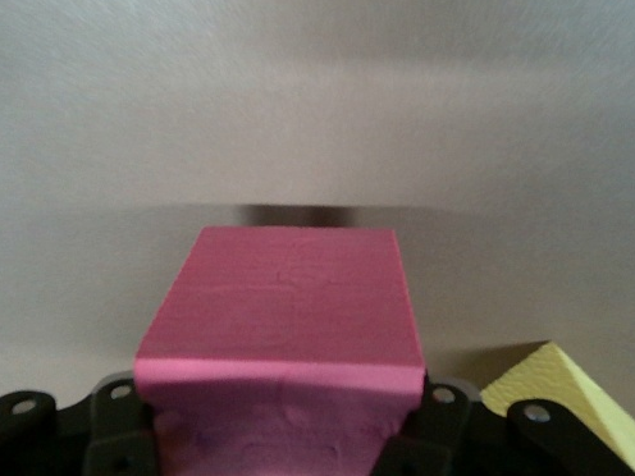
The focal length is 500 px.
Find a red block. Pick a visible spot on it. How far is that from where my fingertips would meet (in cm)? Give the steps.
Where the fingertips would meet: at (295, 361), depth ~ 16.4 cm
Red block: at (278, 361), depth ~ 10.3 cm
Forward = object depth - fingertip depth = 10.3 - 16.4 = -6.1 cm
Right of the fingertips ~ 0.0 cm
Down from the fingertips ~ -2.3 cm
Distance = sqrt(forward**2 + right**2 + down**2) = sqrt((-6.1)**2 + 0.0**2 + (-2.3)**2) = 6.5 cm
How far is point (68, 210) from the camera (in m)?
0.179
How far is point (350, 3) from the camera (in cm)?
15.3
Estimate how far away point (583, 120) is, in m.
0.163
